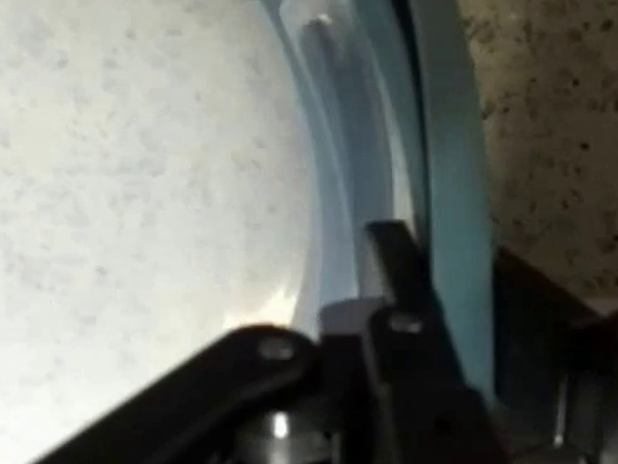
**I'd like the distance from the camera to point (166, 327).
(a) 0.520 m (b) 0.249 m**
b

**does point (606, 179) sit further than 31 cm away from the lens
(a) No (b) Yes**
a

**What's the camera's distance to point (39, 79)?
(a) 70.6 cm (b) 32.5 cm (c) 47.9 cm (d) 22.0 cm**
d

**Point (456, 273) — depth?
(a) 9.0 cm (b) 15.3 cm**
b

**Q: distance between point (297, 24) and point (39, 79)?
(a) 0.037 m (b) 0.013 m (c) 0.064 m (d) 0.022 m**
c

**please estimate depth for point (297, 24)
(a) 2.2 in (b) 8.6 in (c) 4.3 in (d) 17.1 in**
b

